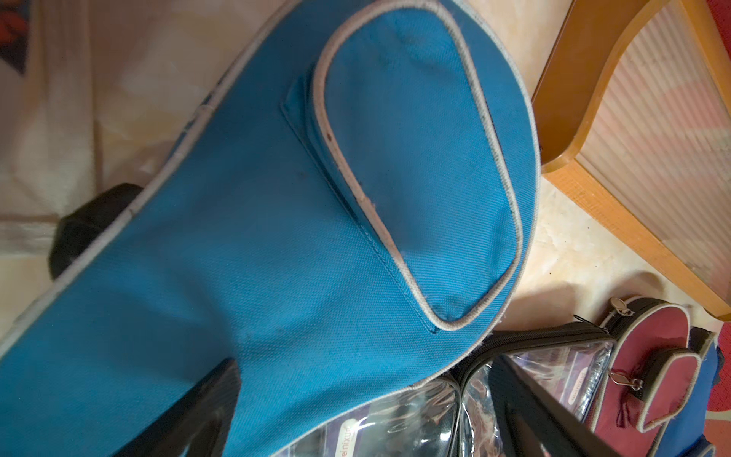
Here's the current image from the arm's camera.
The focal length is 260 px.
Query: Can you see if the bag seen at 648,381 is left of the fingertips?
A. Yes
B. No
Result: B.
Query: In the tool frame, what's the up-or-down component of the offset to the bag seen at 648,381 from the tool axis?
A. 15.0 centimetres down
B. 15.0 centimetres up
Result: A.
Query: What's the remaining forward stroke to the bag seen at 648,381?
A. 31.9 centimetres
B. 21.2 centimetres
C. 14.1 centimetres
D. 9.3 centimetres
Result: D.
